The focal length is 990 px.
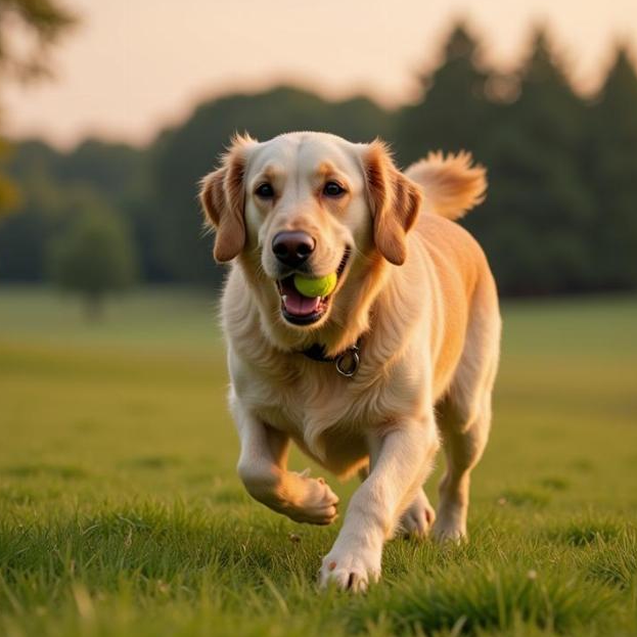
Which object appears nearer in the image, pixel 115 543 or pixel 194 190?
pixel 115 543

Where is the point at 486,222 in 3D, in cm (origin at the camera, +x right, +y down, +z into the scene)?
(907, -521, 5338)

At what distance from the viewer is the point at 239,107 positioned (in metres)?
74.7

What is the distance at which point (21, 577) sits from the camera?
10.4 ft

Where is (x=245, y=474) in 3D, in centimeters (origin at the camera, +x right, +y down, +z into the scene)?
(-31, 67, 426)

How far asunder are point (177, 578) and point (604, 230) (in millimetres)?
53399

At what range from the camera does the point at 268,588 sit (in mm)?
3522

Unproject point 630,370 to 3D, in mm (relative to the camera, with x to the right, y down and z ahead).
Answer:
(8457, 1411, 26847)

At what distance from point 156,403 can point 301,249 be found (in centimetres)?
1364

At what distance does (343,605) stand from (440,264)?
8.69ft

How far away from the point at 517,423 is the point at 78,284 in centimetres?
4382

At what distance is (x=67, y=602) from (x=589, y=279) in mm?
53404

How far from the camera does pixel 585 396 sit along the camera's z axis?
22003 millimetres

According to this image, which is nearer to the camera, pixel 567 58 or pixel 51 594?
pixel 51 594

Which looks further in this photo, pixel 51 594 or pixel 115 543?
pixel 115 543

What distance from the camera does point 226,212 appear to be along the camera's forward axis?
473 centimetres

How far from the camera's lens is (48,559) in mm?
3579

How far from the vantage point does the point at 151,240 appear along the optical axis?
77.6m

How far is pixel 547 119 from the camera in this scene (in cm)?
5383

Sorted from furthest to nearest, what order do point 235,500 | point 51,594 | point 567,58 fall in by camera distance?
point 567,58, point 235,500, point 51,594

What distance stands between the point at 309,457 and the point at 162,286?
72.9 metres

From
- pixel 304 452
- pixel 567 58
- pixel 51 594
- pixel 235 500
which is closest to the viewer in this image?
pixel 51 594

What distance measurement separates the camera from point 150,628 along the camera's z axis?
2.49 meters
